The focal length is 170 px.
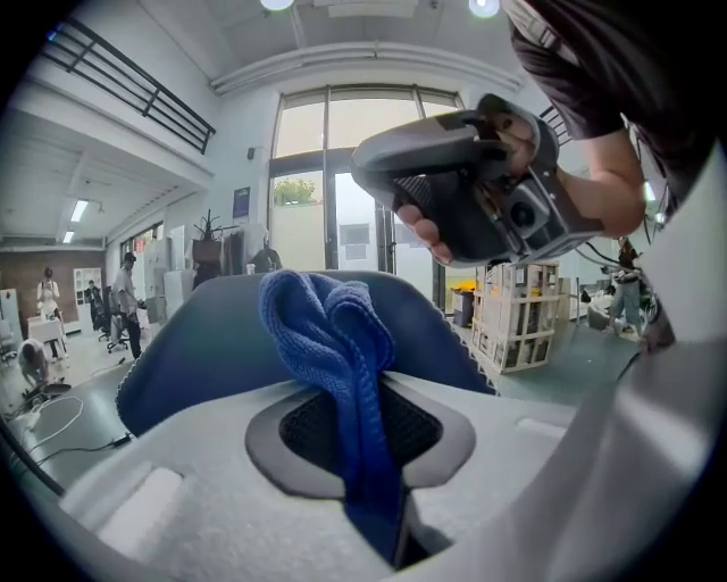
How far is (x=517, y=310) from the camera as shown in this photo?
998mm

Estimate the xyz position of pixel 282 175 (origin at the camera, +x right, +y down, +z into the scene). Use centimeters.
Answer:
(-122.8, -180.8, 231.3)

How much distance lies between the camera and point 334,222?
2.381 m

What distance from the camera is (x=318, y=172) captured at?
2.323m

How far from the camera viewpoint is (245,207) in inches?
80.73

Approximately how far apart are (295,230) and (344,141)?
165.5 cm

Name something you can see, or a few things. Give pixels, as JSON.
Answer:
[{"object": "cloth", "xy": [331, 340]}, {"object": "backrest", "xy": [192, 348]}]

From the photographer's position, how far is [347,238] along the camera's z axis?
2.401 m

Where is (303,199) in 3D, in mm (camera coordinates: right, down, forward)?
(-852, -1374, 2396)

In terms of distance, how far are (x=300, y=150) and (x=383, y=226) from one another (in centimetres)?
187.8

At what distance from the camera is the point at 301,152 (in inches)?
86.96

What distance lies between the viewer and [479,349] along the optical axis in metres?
1.418

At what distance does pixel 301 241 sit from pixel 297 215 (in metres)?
0.423

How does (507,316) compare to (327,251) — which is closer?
(507,316)

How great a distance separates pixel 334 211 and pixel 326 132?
4.752ft

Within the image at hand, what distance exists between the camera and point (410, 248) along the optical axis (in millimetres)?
2394
